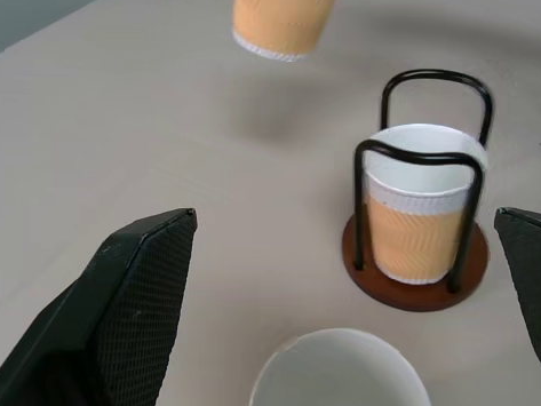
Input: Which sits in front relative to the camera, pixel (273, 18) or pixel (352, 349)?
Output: Pixel (352, 349).
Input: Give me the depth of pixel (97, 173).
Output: 444 millimeters.
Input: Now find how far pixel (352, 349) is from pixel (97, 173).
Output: 329 millimeters.
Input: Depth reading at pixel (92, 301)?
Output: 66 millimeters.
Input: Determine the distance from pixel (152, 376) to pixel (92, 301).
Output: 21 millimeters.
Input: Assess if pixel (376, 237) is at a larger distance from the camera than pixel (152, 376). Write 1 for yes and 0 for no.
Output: 1
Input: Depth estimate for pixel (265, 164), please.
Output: 415 millimeters.
